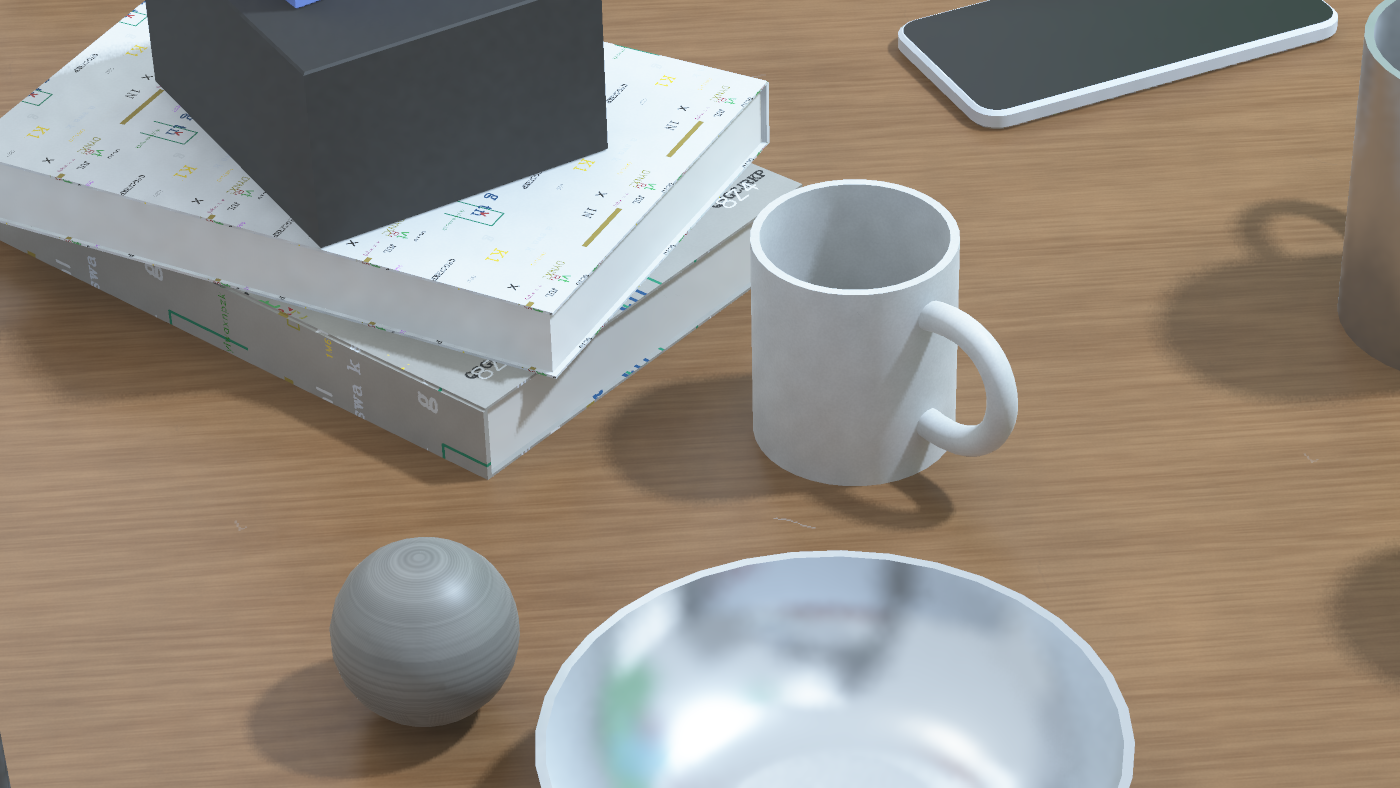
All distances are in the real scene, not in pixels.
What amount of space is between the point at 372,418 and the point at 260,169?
0.306ft

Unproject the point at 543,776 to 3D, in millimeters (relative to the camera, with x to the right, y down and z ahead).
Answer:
(-43, 106, 1010)

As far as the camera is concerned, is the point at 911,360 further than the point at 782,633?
Yes

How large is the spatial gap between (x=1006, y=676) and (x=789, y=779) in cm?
7.1

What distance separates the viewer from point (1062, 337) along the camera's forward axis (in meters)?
1.247

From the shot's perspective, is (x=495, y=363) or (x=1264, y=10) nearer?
(x=495, y=363)

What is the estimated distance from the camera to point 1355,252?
1225mm

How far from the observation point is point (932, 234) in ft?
3.883

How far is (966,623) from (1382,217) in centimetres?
23.0

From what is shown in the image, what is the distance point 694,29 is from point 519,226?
0.770 feet

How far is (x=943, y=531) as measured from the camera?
1161 mm

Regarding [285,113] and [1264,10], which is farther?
[1264,10]

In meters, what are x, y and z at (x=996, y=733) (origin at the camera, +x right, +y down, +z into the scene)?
(0.087, 0.099, 1.064)

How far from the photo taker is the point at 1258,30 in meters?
1.395

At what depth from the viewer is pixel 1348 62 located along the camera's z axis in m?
1.390

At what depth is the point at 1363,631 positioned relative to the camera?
43.96 inches

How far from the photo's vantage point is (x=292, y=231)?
121.1 centimetres
